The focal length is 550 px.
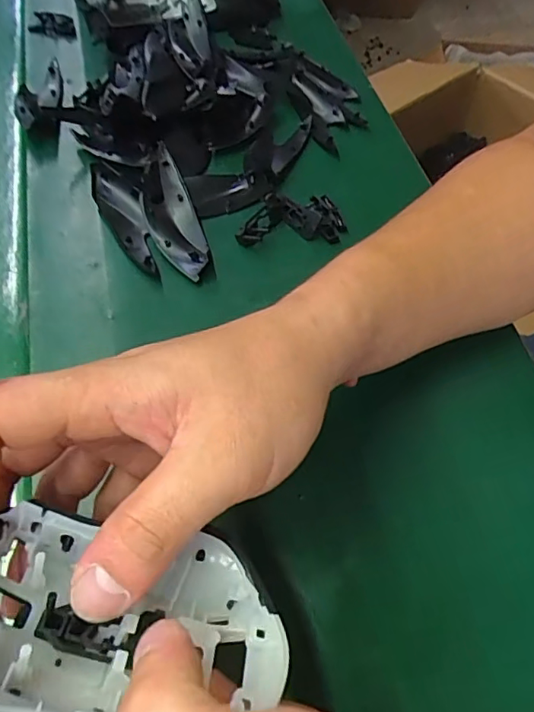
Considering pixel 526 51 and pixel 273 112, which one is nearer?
pixel 273 112

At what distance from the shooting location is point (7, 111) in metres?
0.445

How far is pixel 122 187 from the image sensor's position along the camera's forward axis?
0.381m

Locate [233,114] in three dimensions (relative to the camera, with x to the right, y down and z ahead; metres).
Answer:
(-0.026, -0.189, 0.432)

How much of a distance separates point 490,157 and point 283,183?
14.2 cm

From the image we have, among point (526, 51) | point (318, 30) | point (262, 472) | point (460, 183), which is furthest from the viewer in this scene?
point (526, 51)

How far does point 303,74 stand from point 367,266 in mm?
288

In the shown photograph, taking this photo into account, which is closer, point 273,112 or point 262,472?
point 262,472

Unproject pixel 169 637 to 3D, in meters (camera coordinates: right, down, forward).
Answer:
(-0.029, 0.084, 0.165)

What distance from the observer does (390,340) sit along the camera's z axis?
26.1 cm

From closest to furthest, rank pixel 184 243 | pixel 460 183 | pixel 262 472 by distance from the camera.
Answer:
1. pixel 262 472
2. pixel 460 183
3. pixel 184 243

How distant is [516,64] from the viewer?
1.325m

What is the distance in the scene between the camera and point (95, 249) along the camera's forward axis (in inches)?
14.15

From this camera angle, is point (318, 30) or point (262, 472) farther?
point (318, 30)

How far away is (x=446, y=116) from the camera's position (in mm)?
1002

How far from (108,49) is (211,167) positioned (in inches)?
6.07

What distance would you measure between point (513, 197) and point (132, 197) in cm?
24.1

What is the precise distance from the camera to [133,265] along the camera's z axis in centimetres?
35.4

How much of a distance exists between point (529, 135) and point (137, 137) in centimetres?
26.5

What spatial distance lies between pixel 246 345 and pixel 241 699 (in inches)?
4.69

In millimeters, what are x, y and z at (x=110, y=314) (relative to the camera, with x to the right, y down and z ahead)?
(-96, -26, 339)

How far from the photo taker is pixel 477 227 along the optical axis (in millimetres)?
287

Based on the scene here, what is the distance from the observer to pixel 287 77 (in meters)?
0.460
